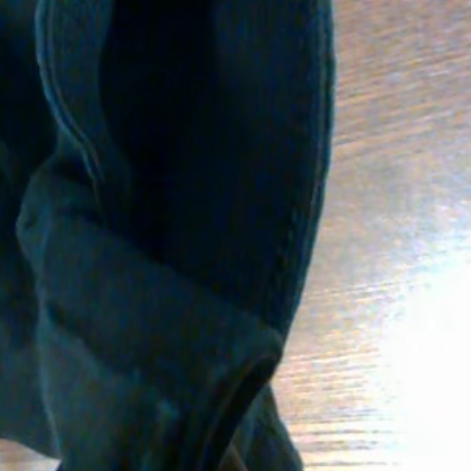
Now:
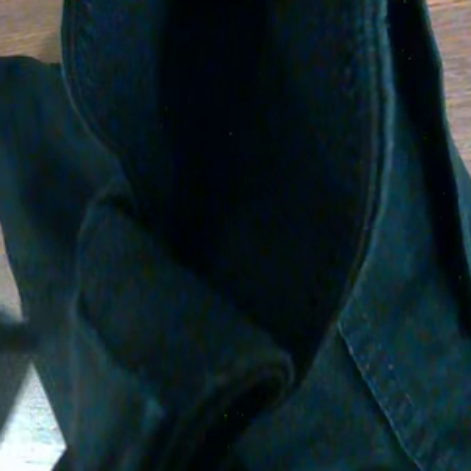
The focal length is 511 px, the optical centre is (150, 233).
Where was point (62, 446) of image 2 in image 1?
out of view
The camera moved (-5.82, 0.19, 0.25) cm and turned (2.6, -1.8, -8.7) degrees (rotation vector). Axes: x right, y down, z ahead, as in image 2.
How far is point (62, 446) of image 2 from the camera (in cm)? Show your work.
In image 1: out of view, so can't triangulate
Depth by eye ≈ 33.2 cm
